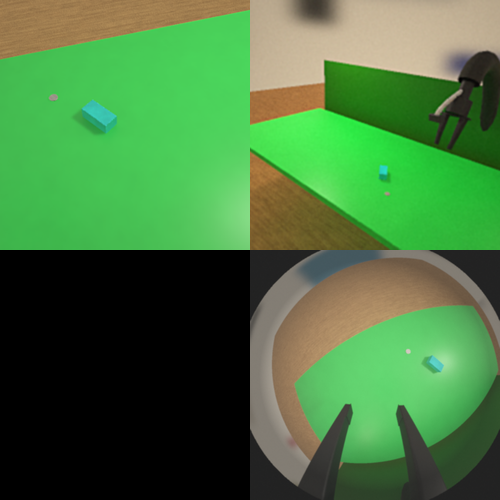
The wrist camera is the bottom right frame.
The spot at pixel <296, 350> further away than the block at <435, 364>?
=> Yep
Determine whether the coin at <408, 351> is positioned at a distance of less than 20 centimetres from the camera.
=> Nope
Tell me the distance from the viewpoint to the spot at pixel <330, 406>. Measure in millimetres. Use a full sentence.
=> From the viewpoint of this photo, the spot at pixel <330, 406> is 371 millimetres away.
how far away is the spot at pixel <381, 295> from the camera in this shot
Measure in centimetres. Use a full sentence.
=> Measured from the camera, the spot at pixel <381, 295> is 99.8 centimetres away.
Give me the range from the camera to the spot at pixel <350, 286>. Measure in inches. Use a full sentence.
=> From where the picture was taken, the spot at pixel <350, 286> is about 43.2 inches away.
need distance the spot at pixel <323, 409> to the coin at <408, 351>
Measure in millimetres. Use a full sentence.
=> The estimated distance from the coin at <408, 351> to the spot at pixel <323, 409> is 509 millimetres.
